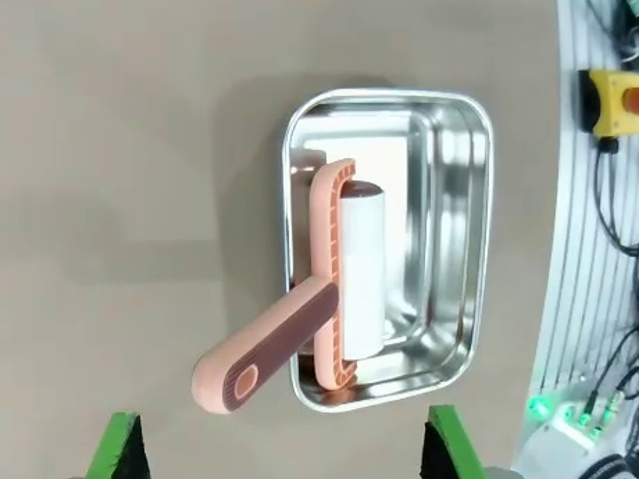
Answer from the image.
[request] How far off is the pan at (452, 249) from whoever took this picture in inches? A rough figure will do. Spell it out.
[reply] Thirteen inches.
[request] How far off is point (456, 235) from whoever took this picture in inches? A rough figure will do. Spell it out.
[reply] Thirteen inches.
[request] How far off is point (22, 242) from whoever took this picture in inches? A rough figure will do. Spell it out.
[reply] Ten inches.
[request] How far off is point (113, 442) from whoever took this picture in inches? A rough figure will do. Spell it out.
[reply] Four inches.
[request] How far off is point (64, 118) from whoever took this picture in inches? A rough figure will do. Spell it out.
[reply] Ten inches.
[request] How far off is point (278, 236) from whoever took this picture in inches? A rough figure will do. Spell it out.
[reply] Twelve inches.
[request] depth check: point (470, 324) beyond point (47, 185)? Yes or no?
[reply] Yes.
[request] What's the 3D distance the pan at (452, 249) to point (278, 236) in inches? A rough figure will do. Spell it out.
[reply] Five inches.
